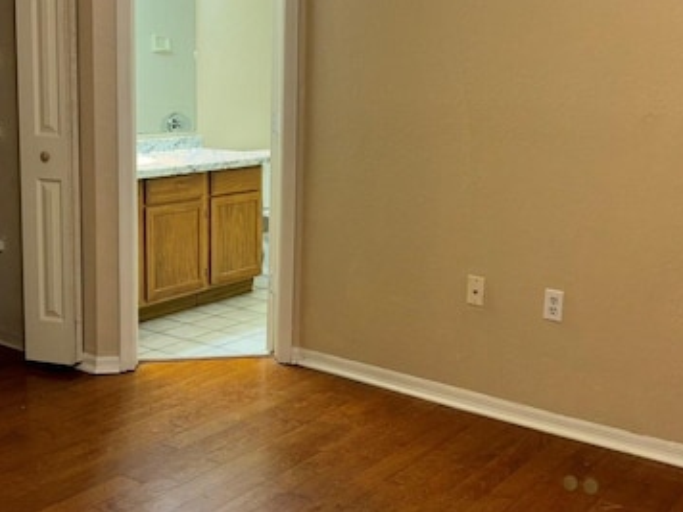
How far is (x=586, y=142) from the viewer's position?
3.17 m

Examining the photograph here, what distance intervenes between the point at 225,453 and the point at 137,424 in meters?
0.43

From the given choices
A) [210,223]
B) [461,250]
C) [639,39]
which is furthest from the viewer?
[210,223]

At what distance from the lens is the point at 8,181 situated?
4098 millimetres

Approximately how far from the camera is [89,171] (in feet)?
12.5

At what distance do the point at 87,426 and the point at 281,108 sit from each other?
1.51 m

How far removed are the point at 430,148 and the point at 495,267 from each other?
0.54 metres

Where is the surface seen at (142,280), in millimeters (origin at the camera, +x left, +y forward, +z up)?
(997, 4568, -122)

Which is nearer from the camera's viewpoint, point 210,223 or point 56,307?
point 56,307

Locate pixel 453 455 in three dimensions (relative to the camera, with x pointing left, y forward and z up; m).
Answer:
(-0.40, 3.23, -0.70)

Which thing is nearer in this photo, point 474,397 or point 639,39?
point 639,39

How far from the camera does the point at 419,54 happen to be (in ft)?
11.5

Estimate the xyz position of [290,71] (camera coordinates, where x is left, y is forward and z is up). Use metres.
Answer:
(0.22, 3.82, 0.79)

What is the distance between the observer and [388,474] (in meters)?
3.07

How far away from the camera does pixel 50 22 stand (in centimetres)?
368

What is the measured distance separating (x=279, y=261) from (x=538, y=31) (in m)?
1.54

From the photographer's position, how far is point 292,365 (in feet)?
13.4

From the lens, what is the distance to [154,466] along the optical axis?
3086 mm

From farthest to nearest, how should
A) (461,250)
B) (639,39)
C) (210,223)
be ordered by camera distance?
(210,223)
(461,250)
(639,39)

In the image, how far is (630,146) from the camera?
3.08 m

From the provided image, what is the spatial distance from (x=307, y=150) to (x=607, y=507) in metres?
1.91

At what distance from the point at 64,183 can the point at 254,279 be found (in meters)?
1.81

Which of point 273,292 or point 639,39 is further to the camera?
point 273,292
